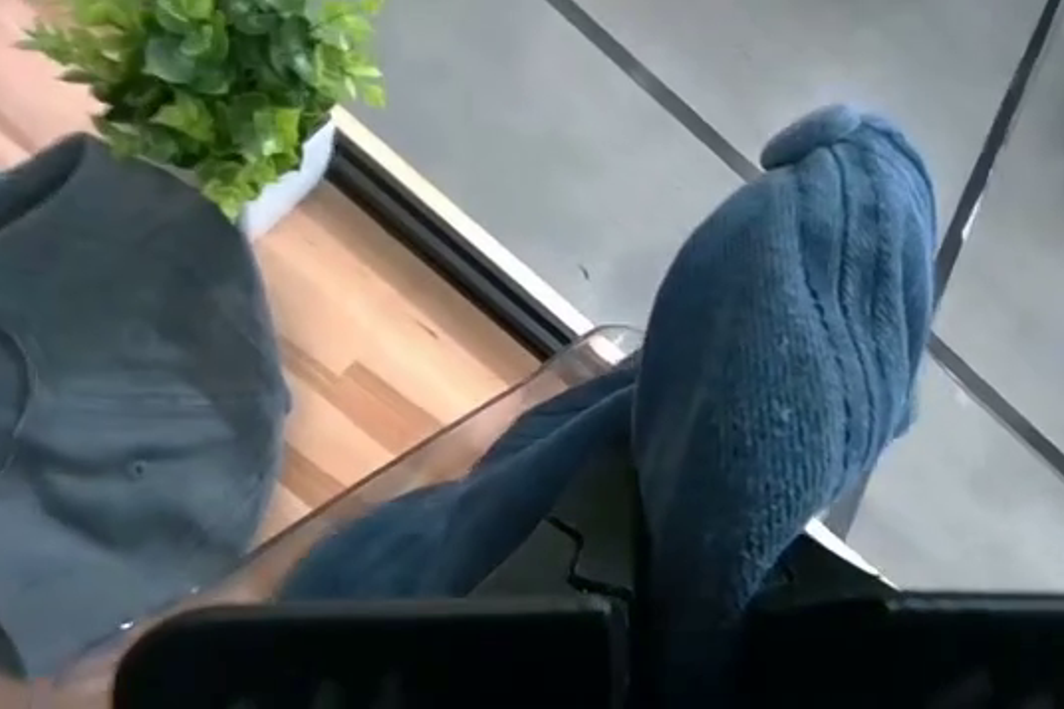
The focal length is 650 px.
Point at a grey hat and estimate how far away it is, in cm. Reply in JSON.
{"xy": [114, 394], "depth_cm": 28.6}
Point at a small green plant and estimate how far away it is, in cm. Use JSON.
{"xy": [221, 72], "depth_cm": 22.6}
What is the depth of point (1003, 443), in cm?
188.3
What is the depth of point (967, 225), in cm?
219.2
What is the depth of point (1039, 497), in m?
1.867
